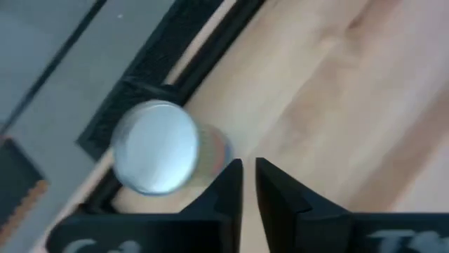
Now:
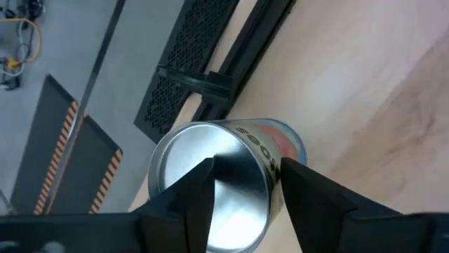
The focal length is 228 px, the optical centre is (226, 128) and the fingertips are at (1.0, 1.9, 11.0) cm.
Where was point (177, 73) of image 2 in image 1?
[140, 81]
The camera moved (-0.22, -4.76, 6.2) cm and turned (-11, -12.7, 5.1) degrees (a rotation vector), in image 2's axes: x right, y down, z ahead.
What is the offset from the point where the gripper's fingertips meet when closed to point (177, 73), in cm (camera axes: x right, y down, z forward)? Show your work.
In image 1: (140, 81)
Lens distortion: small
With the camera's turn undone = (140, 81) rotated by (11, 12.7, -5.1) degrees = (185, 43)
Shift in y = 43 - 73 = -30 px
Pixels from centre = 43 - 128 = -85 px
Depth = (focal length * move down - pixels from centre * move ahead) / shift = (228 * (-4.76) - (-85) * 6.2) / (-30) = (-1085.28 - (-527)) / (-30) = -558.28 / (-30) = 18.6 cm
Right of the camera = (x - centre x) * depth / focal length = (177 - 226) * 18.6 / 228 = -4.0 cm
Down from the camera = (y - centre y) * depth / focal length = (73 - 128) * 18.6 / 228 = -4.5 cm
From the fingertips = (right, down, depth) - fingertips = (-4.0, -4.5, 18.6) - (1.0, 1.9, 11.0) = (-5.0, -6.4, 7.6) cm
If I closed now, would that point be between the fingertips? no
